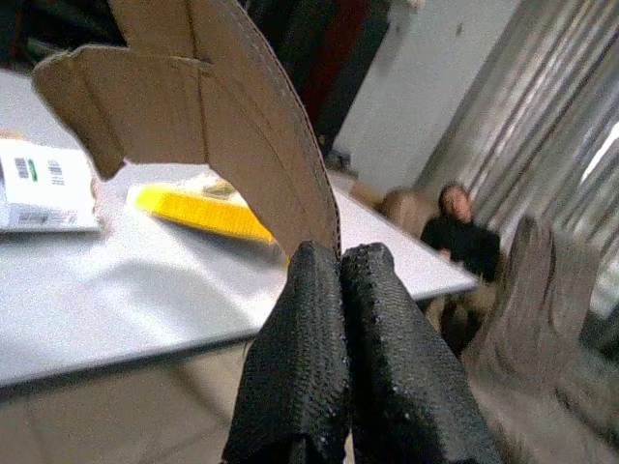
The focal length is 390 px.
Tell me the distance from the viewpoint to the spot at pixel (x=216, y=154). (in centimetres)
23.0 cm.

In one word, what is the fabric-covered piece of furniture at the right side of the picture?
Chair

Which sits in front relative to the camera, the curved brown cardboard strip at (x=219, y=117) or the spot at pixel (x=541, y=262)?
The curved brown cardboard strip at (x=219, y=117).

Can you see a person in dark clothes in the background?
Yes

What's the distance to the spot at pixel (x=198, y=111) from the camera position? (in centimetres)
20.7 cm.

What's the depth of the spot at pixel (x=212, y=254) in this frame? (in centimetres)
39.5 cm.

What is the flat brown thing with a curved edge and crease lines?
A piece of cardboard

